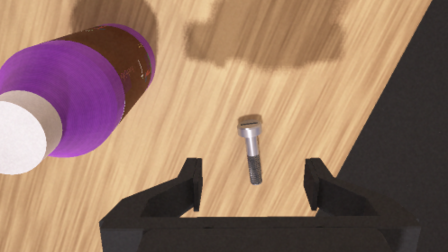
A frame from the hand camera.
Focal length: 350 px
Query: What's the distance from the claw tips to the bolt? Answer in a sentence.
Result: From the end effector fingertips to the bolt it is 9.8 cm.
